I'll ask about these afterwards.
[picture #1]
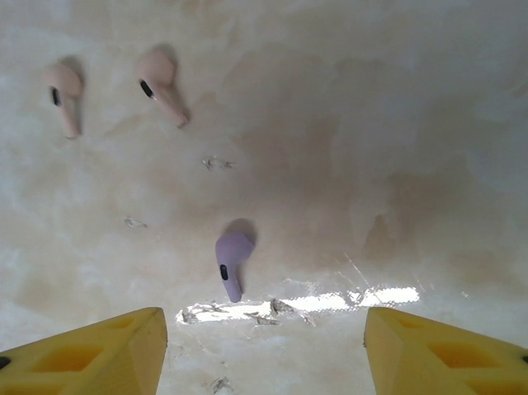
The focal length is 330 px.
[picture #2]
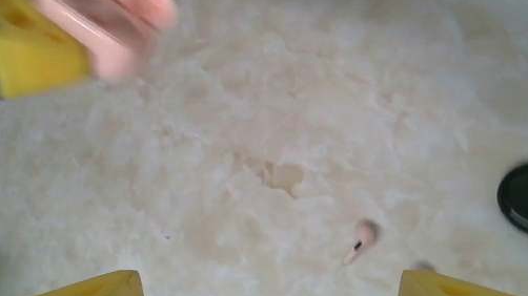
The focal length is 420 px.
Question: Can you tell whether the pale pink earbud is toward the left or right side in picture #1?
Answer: Left.

